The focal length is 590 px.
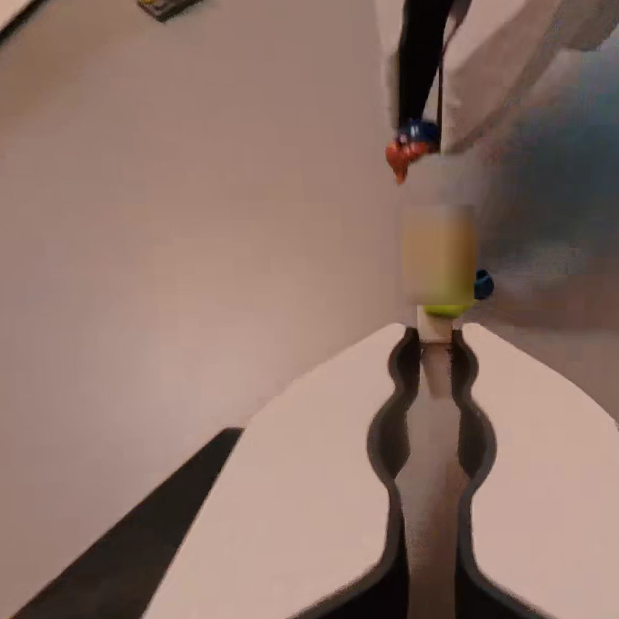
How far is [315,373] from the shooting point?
109 mm

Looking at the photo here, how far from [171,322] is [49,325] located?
0.038 metres

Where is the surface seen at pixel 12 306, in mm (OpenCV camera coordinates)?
(-93, 2, 219)

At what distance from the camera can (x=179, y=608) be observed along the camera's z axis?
6.8cm

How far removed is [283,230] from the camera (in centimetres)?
21.9

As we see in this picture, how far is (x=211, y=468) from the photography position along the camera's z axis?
0.291 ft

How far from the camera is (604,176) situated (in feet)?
0.690

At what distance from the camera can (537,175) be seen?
0.216 meters

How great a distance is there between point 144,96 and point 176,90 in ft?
0.041

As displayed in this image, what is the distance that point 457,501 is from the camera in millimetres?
159

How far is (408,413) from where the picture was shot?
6.90 inches

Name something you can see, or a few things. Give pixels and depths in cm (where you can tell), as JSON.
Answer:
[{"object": "small minifigure", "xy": [442, 281]}, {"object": "grey table", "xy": [43, 243], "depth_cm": 23.1}]

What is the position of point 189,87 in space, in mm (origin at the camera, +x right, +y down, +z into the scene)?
(-43, -87, 264)
